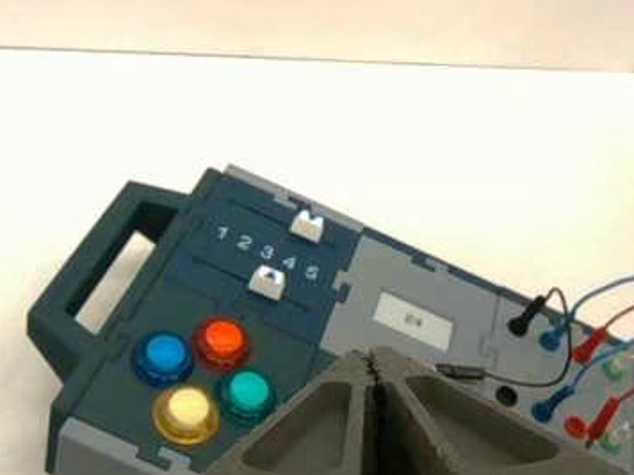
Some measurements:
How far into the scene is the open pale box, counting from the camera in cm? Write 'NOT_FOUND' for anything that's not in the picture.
NOT_FOUND

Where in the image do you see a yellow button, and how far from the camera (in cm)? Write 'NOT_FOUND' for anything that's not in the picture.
(186, 413), 37.8 cm

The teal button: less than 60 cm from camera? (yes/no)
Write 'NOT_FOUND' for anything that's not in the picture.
Yes.

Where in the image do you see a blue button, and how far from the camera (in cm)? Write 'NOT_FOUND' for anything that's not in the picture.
(161, 356), 39.4 cm

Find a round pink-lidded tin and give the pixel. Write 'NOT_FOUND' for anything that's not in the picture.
NOT_FOUND

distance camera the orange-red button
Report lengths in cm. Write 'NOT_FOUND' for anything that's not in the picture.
41.2 cm.

